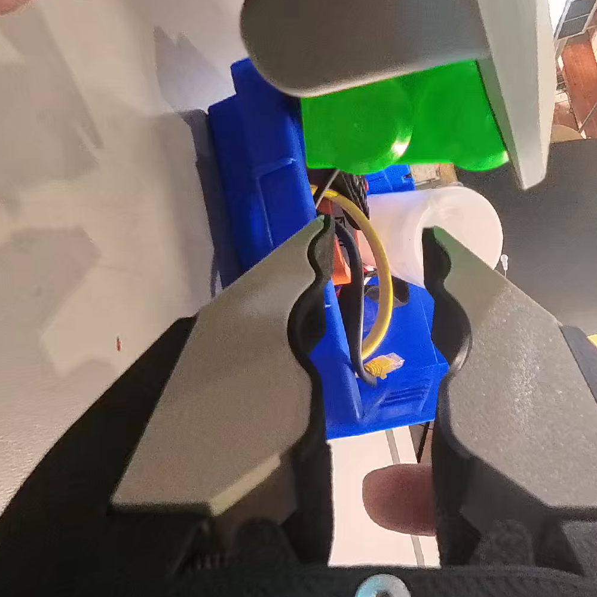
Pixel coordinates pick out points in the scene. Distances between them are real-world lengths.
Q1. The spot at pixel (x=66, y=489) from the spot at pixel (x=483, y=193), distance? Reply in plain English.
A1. I get 668mm.

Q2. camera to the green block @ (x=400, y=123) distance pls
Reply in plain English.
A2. Maybe 115mm.

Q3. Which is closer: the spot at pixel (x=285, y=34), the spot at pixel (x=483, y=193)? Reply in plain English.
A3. Pretty sure it's the spot at pixel (x=285, y=34).

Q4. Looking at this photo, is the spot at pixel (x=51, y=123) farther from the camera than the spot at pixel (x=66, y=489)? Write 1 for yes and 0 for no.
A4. 1

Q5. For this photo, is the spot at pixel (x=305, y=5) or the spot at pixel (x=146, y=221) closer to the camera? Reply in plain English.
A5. That's the spot at pixel (x=305, y=5).

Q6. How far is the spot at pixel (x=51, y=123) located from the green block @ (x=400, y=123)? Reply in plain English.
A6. I'd say 115mm.

